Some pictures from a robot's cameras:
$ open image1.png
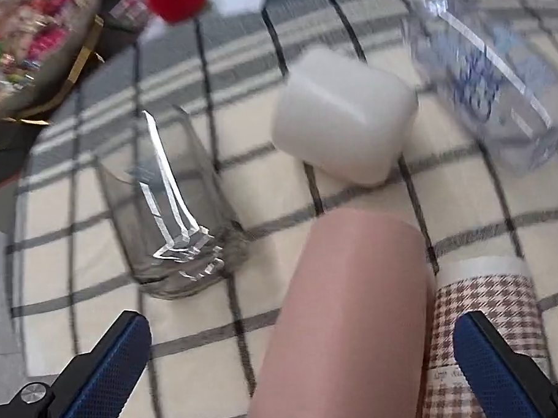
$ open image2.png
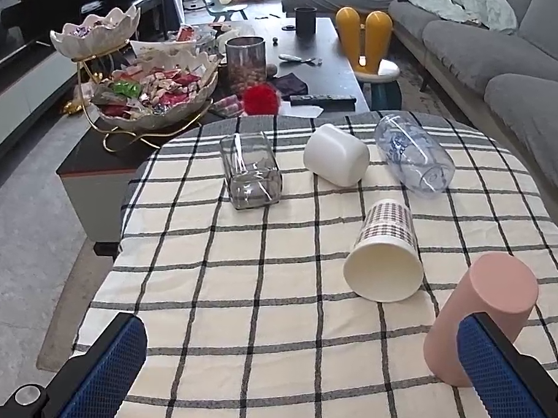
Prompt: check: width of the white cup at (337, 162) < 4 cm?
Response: Nope

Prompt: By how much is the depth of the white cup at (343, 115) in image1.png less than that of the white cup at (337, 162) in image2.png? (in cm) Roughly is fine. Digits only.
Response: 27

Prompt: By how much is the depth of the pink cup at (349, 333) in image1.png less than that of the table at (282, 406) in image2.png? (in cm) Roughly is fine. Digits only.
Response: 14

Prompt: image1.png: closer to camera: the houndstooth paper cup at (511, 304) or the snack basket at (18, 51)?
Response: houndstooth paper cup

